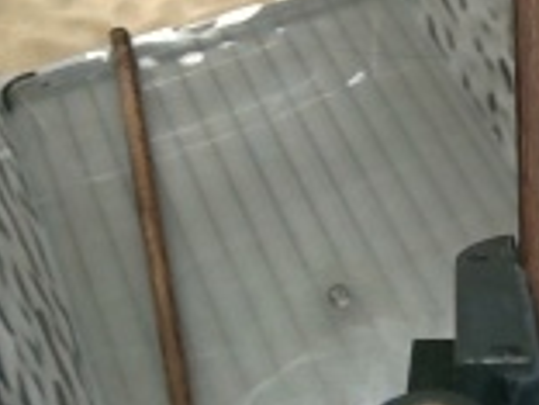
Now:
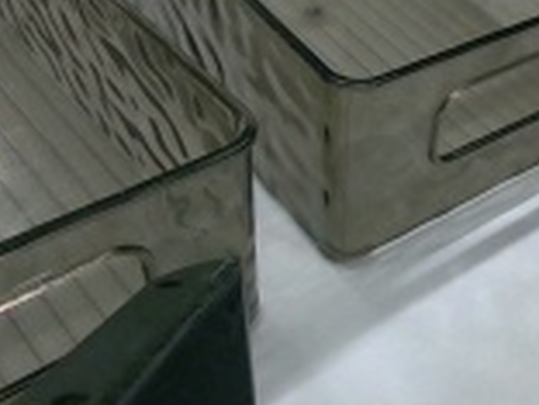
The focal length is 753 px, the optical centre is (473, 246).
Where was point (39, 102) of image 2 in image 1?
[514, 219]
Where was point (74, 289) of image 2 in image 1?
out of view
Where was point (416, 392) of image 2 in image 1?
out of view
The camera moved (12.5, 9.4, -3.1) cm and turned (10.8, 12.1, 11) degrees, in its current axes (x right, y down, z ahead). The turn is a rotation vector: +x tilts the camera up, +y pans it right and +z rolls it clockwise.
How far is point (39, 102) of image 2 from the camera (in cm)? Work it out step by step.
Match in image 1: (514, 219)
Lens distortion: small
Corrected for the turn = (514, 219) rotated by (-10.8, -12.1, -11) degrees = (362, 370)
Disparity in x = 362 - 39 = 323 px
Pixels from centre = 362 - 473 = -111 px
Depth = (focal length × move right - pixels from centre × move ahead) / disparity = (753 × 12.5 - (-111) × (-3.1)) / 323 = (9412.5 - 344.1) / 323 = 9068.4 / 323 = 28.1 cm
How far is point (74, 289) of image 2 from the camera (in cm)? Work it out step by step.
Match in image 1: out of view, so can't triangulate
Depth ≈ 22.7 cm
